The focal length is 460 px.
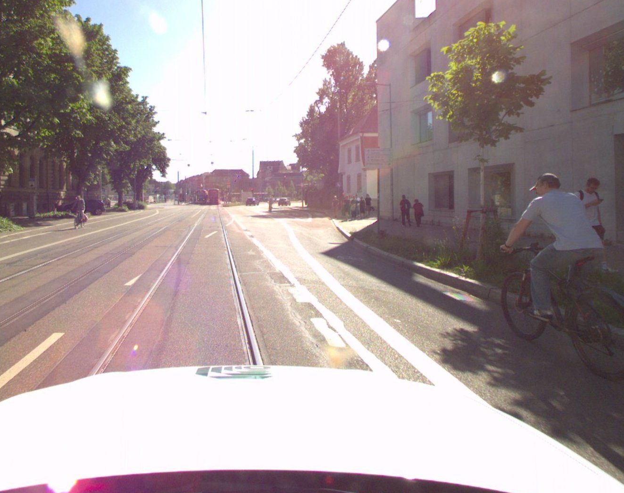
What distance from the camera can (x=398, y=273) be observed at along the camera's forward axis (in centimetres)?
1010

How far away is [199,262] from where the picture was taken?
10464 mm

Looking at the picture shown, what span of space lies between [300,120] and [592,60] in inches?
2231

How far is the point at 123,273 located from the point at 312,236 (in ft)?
37.6

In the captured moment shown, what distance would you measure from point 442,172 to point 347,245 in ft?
33.3

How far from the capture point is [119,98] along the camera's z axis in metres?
33.4

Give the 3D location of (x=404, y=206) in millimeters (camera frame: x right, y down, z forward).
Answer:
(4356, -2049, 24193)

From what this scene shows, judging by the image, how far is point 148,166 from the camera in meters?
60.4

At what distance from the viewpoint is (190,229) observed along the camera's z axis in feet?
68.9

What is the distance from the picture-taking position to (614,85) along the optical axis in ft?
55.5

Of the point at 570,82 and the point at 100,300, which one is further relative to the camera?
the point at 570,82

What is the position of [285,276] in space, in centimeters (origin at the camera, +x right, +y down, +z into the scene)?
(-60, 54, 890)

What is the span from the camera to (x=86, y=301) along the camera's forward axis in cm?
642

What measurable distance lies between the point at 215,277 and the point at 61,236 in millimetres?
12766

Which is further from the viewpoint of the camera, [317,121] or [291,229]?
[317,121]

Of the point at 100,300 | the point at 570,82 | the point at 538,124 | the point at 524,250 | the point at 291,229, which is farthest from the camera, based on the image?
the point at 291,229

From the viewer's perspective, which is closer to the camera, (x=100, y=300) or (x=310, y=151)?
(x=100, y=300)

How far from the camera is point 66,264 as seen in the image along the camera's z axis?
1014 cm

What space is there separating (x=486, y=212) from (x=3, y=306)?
29.1 ft

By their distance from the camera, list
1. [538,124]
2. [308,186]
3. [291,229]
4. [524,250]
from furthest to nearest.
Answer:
[308,186]
[291,229]
[538,124]
[524,250]

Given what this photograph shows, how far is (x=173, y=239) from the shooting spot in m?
16.4

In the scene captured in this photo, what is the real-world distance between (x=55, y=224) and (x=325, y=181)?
39.1m

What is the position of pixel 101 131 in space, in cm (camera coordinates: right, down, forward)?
(-1620, -858, 3211)
